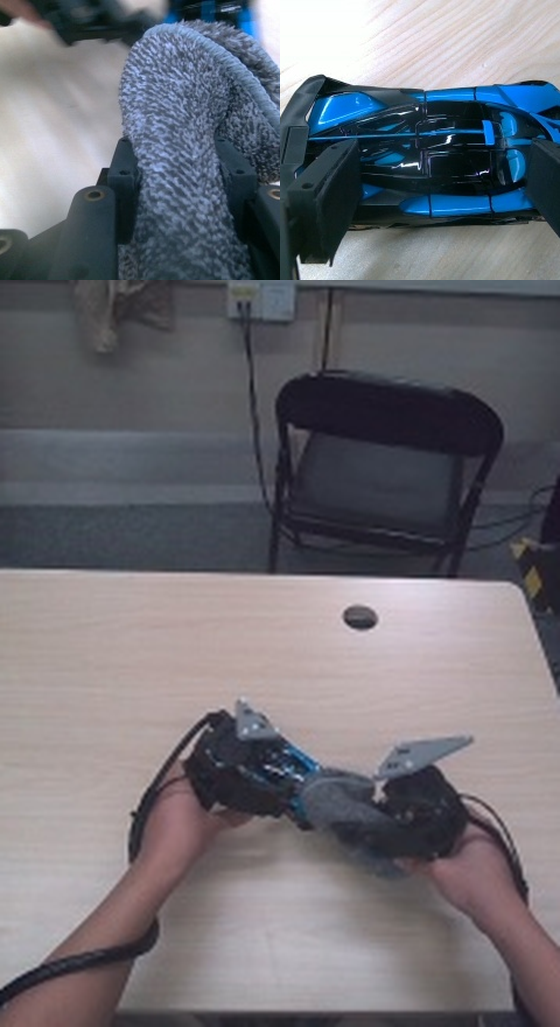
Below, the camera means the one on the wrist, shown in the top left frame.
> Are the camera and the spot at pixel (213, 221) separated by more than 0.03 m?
Yes.
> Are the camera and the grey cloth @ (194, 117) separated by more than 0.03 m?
Yes.
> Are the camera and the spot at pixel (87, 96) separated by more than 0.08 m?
Yes.
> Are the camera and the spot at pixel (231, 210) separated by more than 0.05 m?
Yes.
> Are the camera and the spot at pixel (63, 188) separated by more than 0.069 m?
Yes.
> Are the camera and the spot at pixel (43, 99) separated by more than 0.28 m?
No.
